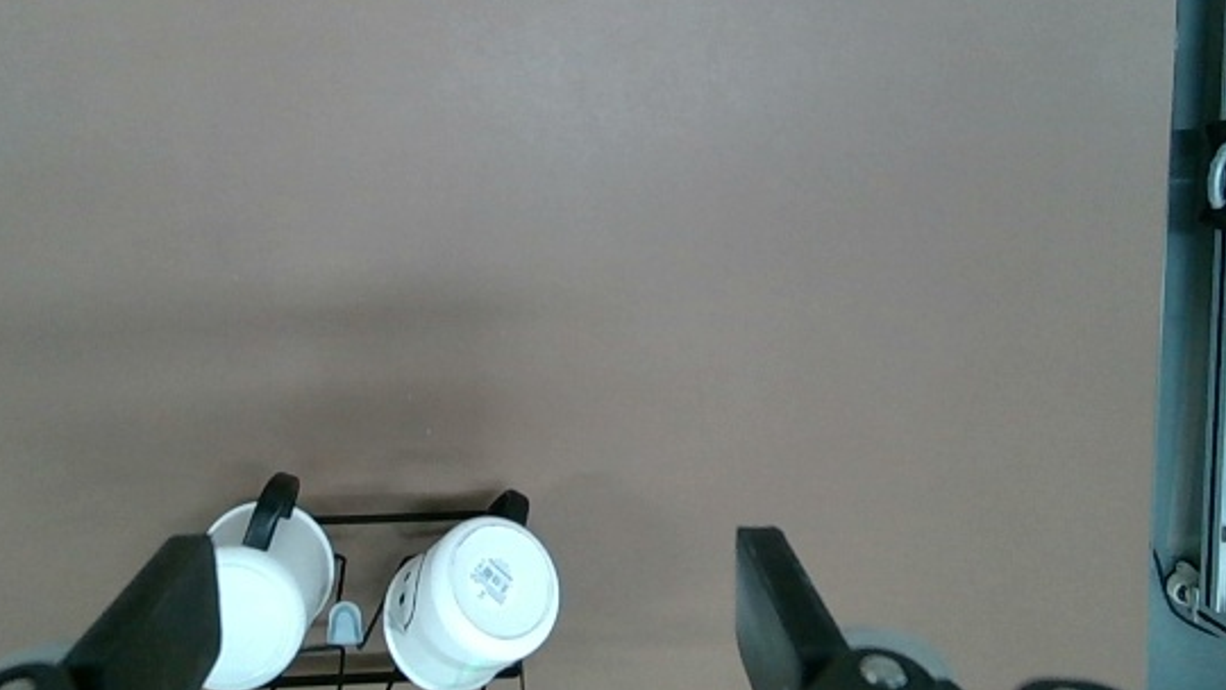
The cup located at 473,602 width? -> ~8.3 centimetres
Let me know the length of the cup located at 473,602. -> ~12.5 centimetres
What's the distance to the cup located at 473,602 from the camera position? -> ~53.0 centimetres
